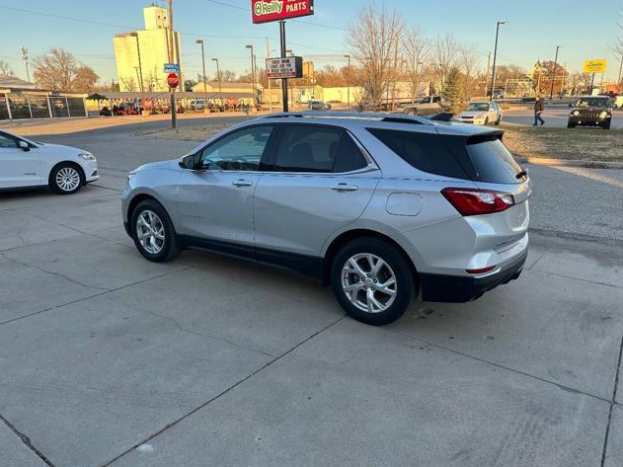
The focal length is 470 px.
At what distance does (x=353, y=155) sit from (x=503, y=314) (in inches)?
76.9

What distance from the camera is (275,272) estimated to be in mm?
5235

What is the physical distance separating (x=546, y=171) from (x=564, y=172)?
395mm

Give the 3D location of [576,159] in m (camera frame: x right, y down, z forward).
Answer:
(7.31, -2.05, 13.01)

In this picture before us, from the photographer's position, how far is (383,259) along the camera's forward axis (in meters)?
3.76

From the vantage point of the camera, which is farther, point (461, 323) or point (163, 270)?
point (163, 270)

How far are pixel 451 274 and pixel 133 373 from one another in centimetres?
238

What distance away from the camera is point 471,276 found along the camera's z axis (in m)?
3.46

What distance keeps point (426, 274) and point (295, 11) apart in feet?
48.6

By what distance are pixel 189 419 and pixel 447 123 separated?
9.78 feet

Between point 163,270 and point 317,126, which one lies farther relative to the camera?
point 163,270

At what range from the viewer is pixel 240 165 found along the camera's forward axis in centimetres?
469

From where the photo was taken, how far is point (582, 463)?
2.46m

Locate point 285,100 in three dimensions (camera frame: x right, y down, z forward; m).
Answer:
(-0.92, -4.74, 16.73)

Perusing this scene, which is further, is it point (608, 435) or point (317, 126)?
point (317, 126)

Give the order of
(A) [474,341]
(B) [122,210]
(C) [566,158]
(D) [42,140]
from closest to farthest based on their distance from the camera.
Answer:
(A) [474,341] → (B) [122,210] → (C) [566,158] → (D) [42,140]

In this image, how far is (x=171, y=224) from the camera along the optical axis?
5225 millimetres

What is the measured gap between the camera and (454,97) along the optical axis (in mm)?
32201

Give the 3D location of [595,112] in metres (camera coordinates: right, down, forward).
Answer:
(14.40, -6.15, 23.84)

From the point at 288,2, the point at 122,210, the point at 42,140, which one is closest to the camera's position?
the point at 122,210

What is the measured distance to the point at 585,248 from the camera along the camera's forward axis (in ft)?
20.0

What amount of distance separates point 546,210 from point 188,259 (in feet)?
19.3

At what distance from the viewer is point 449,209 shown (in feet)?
11.3
